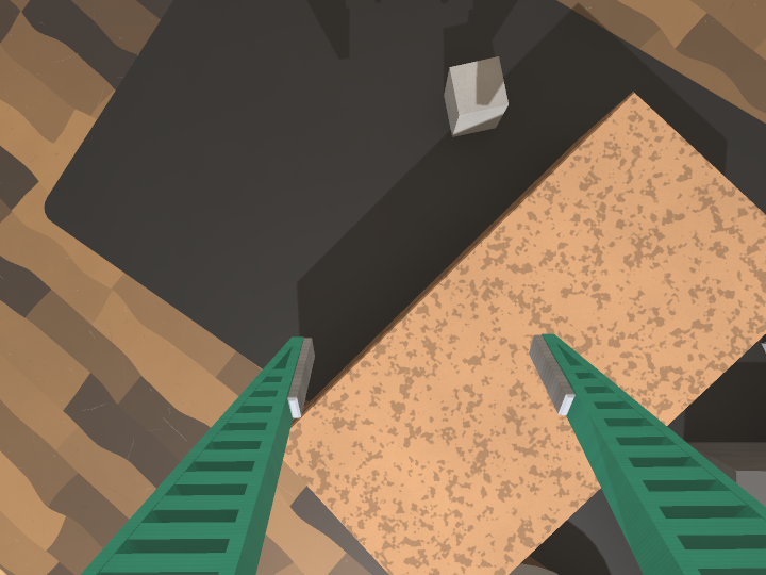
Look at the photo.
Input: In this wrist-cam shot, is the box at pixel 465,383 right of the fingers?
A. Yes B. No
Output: A. Yes
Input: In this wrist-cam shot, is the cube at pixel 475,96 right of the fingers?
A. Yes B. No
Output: A. Yes
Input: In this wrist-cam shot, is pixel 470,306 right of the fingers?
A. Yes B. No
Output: A. Yes
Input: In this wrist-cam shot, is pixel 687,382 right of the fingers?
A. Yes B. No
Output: A. Yes
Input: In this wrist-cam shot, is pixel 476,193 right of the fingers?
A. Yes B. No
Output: A. Yes
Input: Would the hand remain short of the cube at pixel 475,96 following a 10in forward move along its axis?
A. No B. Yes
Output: A. No
